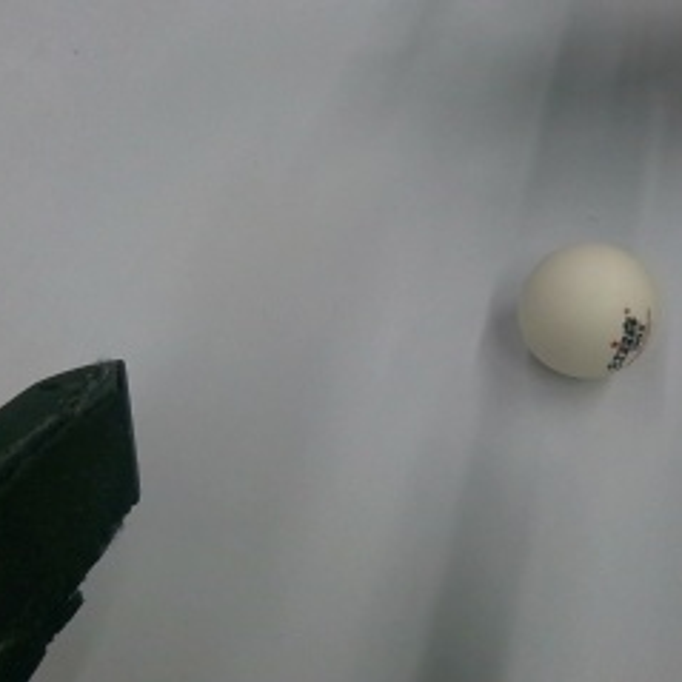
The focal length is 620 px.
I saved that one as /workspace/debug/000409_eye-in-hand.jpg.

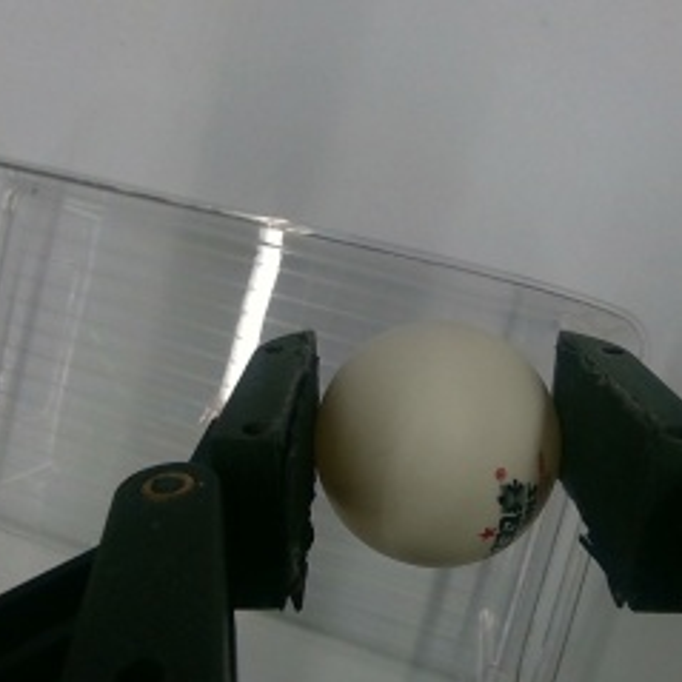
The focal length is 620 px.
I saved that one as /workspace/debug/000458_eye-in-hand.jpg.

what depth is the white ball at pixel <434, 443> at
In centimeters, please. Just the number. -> 7.6
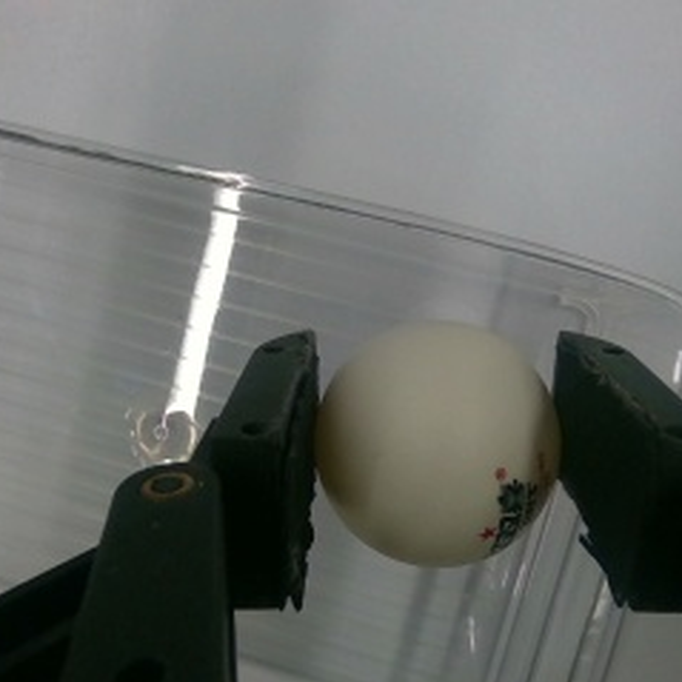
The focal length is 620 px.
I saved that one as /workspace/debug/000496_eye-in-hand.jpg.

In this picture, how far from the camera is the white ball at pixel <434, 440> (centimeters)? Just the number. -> 7.6
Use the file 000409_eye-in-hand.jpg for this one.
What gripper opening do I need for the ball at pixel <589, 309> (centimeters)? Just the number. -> 3.7
